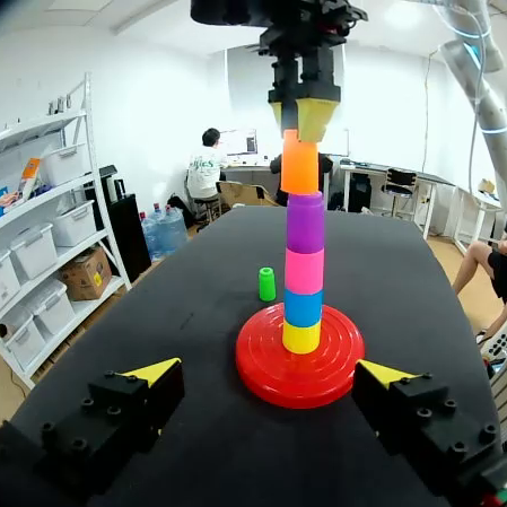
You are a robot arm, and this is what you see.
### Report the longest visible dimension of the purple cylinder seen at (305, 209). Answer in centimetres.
That's around 5.1cm.

